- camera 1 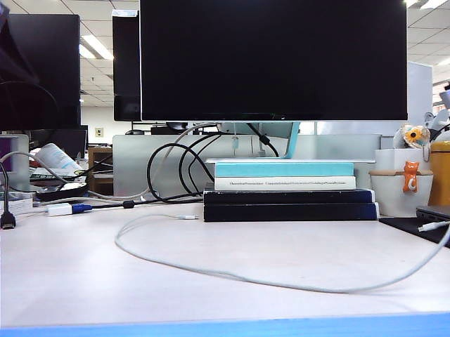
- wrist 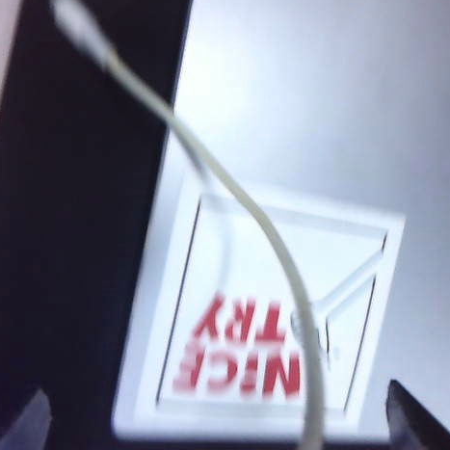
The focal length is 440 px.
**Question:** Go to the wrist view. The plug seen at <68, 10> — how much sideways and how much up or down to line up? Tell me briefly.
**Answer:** 2.4 inches left and 2.5 inches up to line up with the plug seen at <68, 10>.

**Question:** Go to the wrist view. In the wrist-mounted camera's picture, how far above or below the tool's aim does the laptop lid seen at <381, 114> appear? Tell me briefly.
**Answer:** The laptop lid seen at <381, 114> is 1.0 inches up.

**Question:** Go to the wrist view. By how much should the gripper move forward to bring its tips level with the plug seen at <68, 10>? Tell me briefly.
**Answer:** About 4.2 inches, forward only.

